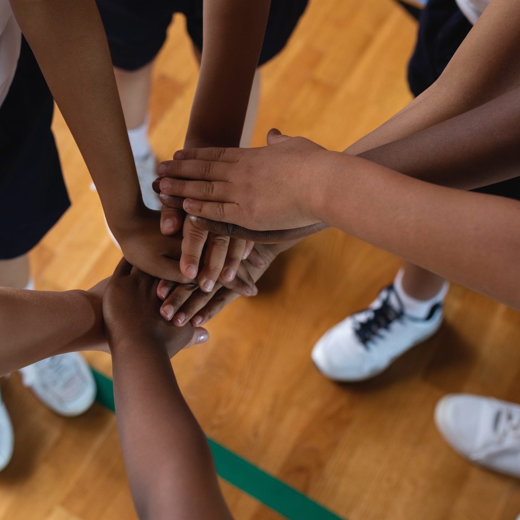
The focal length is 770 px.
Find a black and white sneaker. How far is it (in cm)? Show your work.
Location: (373, 338)
Endpoints: (316, 366), (441, 303)
Span in pixels = √((441 − 316)² + (366 − 303)²) = 140 px
Physical span ≈ 19.5 cm
Distance = focal length × physical span / span in pixels = 770 × 19.5 / 140 = 107.2 cm
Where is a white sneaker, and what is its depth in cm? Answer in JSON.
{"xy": [512, 441], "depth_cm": 101.4}
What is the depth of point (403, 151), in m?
0.68
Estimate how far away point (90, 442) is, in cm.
104.8
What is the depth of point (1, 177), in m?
0.80
